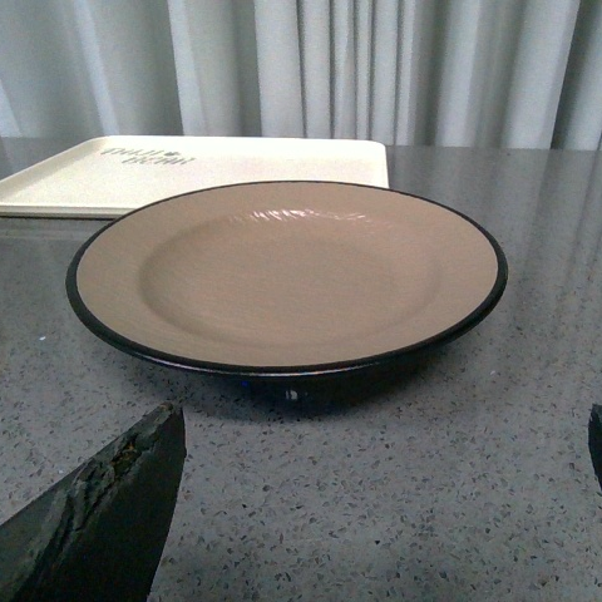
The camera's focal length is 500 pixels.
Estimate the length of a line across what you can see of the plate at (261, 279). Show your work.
Physical size ≈ 20.9 cm
Opposite edges: (67, 280), (506, 280)
Apparent size = 506 - 67 = 439 px
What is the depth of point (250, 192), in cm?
34.9
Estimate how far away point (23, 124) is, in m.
0.710
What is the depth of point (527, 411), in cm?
23.2
